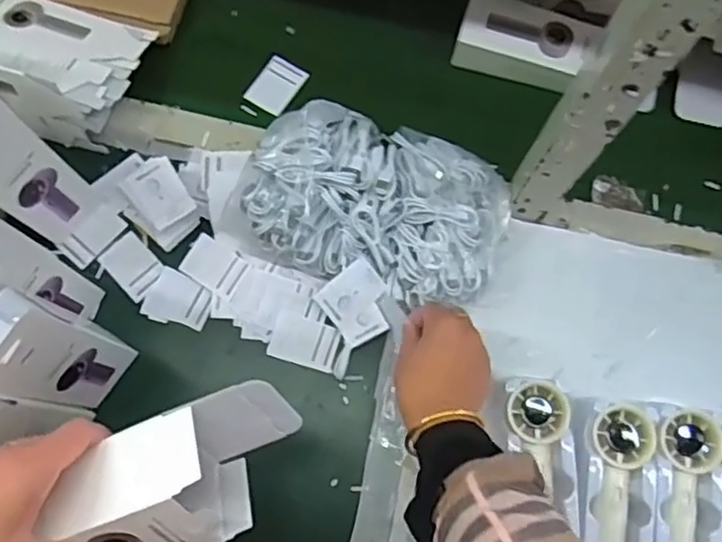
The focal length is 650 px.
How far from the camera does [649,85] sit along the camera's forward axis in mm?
446

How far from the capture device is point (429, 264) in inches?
24.65

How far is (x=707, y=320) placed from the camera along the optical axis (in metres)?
0.691

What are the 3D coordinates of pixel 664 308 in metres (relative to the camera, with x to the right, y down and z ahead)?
(0.324, 0.040, 0.692)

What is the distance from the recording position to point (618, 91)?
459mm

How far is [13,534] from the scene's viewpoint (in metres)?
0.383

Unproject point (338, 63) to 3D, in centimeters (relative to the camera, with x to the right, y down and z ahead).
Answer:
(-2.8, -25.6, 79.9)

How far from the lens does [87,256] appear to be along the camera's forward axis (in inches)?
27.31

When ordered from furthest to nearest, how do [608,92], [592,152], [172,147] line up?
[172,147]
[592,152]
[608,92]

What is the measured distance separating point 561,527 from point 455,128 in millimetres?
552

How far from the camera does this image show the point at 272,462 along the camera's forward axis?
654 millimetres

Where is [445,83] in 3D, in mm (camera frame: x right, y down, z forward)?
(106, -236, 815)

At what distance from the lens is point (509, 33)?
0.718m

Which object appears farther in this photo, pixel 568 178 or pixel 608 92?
pixel 568 178

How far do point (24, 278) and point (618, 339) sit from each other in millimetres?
569

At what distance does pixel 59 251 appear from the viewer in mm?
688

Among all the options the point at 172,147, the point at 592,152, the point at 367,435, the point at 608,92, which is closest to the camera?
the point at 608,92

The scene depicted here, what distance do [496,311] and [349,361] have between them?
16.0 centimetres

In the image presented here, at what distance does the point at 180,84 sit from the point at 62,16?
0.151m

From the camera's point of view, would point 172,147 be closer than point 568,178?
No

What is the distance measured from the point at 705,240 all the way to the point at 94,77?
681mm

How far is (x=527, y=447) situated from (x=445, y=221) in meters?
0.229
